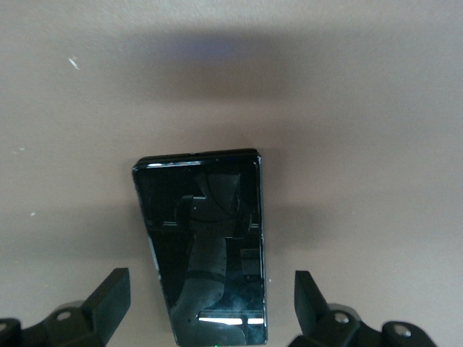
Pointing the fingers straight at the phone near (206, 238) calls for a shift of 5 mm left and 20 mm up.
The fingertips would draw even with the phone near (206, 238) after a forward move of 8 mm.
